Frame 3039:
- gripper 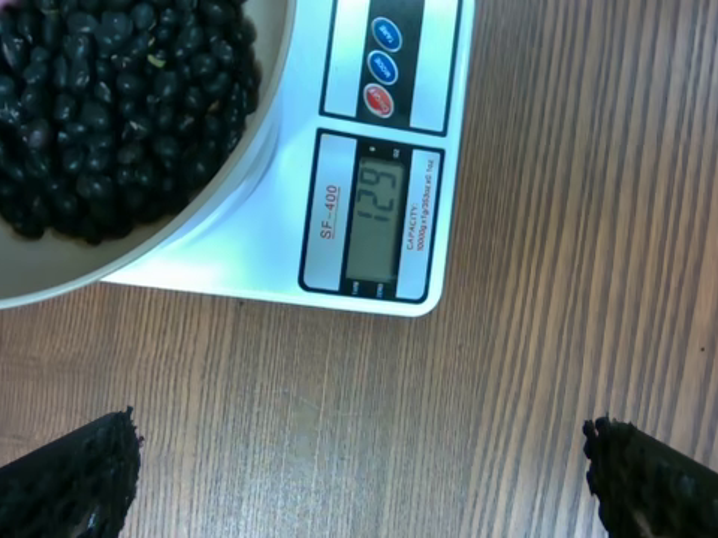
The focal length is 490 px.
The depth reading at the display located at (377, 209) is twenty centimetres.
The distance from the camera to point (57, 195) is seventeen centimetres.
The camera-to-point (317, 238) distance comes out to twenty centimetres.
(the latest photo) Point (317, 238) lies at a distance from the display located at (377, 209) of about three centimetres.
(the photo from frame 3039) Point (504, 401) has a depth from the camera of twenty-two centimetres.
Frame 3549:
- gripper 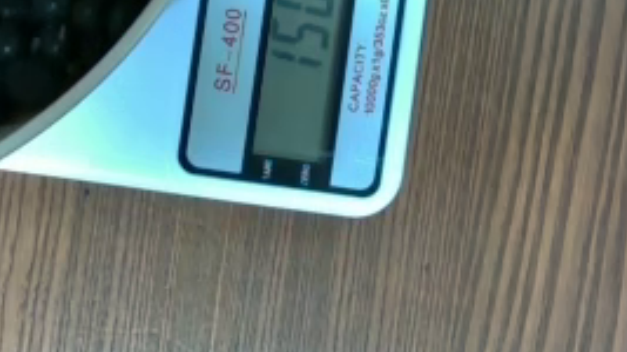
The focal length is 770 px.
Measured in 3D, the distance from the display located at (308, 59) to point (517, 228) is eight centimetres.
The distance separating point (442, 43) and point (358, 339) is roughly nine centimetres.
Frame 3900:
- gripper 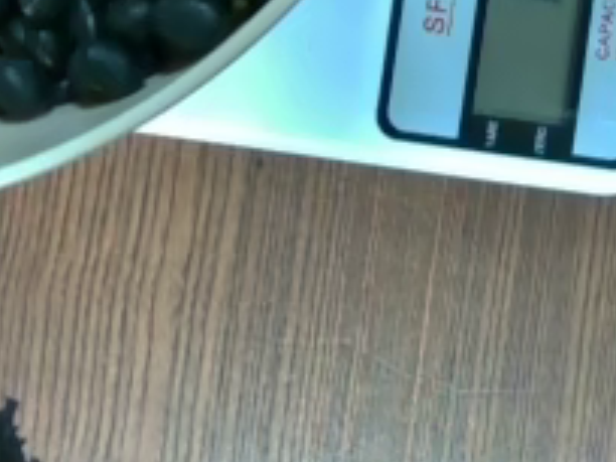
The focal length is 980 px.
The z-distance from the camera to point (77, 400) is twenty-four centimetres.
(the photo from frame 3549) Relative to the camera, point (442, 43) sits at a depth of twenty-two centimetres.
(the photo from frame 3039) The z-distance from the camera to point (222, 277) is twenty centimetres.
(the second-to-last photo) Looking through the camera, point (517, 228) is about twenty-three centimetres away.
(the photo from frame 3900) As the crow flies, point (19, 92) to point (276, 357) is nine centimetres.
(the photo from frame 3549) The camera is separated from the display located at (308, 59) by twenty centimetres.
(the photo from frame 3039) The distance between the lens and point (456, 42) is twenty-one centimetres.
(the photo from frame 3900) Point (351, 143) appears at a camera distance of twenty centimetres.
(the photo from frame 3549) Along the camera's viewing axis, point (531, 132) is twenty-three centimetres out.
